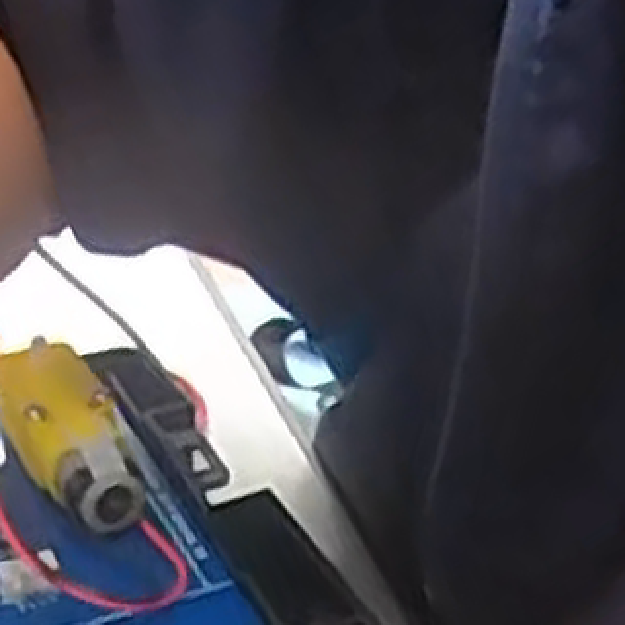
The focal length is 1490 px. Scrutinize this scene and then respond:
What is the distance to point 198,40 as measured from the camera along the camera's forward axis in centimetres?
28.9

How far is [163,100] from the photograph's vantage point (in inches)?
11.61

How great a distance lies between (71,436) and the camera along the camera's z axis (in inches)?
14.08

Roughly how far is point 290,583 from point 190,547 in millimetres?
25

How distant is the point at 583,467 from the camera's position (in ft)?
0.874

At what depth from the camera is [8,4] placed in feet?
1.032

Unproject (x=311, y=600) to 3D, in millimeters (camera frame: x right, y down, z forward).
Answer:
(0, 68, 349)

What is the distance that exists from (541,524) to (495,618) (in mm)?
42

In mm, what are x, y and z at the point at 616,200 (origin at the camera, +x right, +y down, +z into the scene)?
(46, -17, 229)

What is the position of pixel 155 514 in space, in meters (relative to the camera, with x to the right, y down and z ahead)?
(-0.039, 0.049, 0.362)

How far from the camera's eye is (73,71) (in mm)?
306

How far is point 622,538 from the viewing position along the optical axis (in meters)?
0.266

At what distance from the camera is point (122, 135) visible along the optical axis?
307 millimetres

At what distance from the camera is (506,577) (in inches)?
11.78
